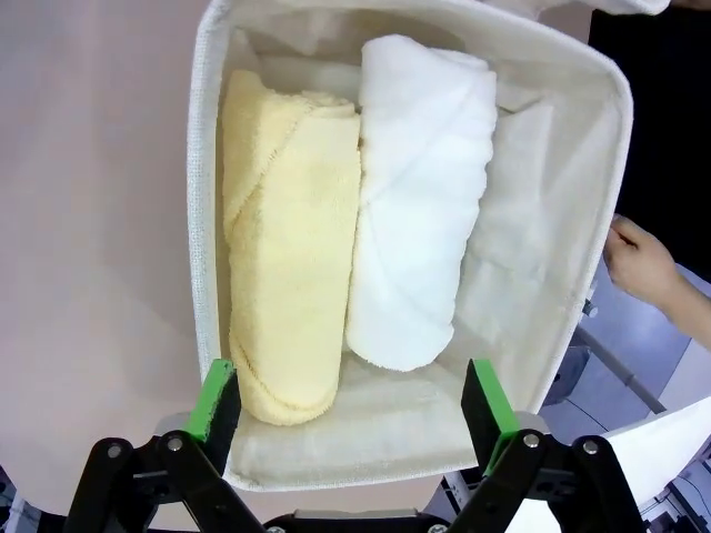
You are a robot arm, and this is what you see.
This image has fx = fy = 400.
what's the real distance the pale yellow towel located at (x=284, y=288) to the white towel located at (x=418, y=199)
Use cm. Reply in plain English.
A straight line from the pale yellow towel located at (x=284, y=288) to the white towel located at (x=418, y=199) would be 8.8 cm long.
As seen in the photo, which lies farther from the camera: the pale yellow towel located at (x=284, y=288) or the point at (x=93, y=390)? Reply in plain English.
Of the pair the pale yellow towel located at (x=284, y=288) and the point at (x=93, y=390), the one farther out is the point at (x=93, y=390).
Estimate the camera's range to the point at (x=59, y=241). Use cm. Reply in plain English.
The z-distance from the camera to the point at (x=59, y=241) is 24.3 cm.
